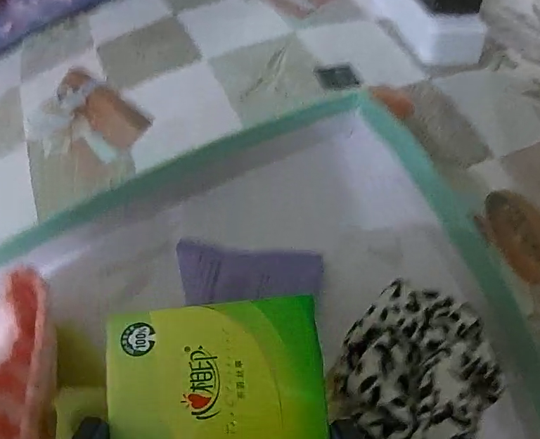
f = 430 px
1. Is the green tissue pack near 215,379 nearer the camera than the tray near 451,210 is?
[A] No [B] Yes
[B]
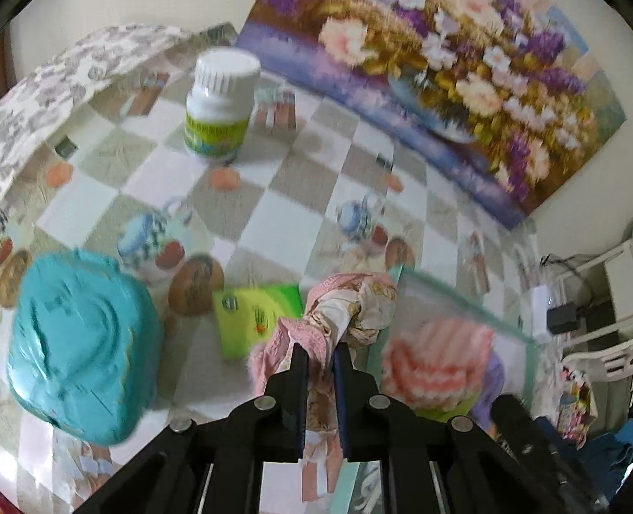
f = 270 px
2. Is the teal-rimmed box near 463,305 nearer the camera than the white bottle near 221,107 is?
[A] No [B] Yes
[A]
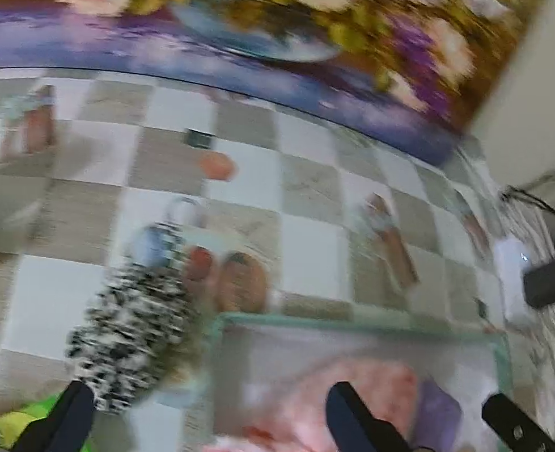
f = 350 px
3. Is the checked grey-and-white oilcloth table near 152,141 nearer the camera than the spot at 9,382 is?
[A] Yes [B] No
[B]
